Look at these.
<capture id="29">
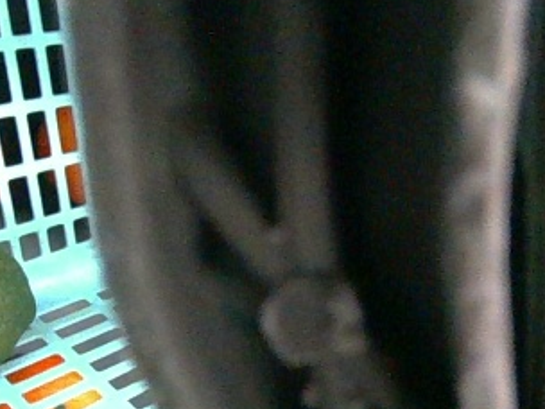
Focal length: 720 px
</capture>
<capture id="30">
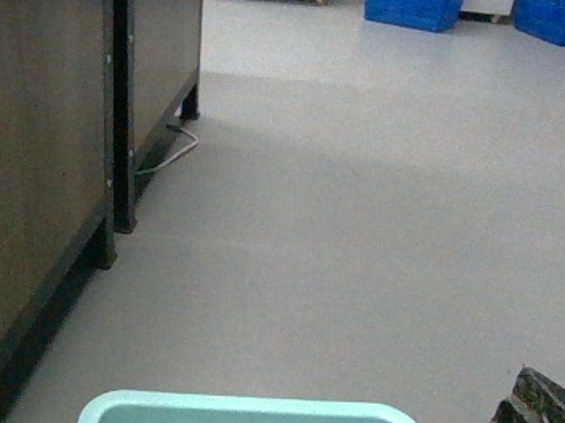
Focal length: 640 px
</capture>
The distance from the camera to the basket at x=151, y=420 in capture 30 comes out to 537 mm.
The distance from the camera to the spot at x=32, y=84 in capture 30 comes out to 680 mm.
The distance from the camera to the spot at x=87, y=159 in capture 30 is 883 mm.
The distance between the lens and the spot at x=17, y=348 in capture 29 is 301 mm.
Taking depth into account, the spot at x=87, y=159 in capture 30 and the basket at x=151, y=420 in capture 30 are 460 mm apart.
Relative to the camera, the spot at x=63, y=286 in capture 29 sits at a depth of 338 mm.
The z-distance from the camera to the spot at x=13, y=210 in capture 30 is 653 mm.
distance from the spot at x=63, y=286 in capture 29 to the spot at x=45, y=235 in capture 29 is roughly 24 mm
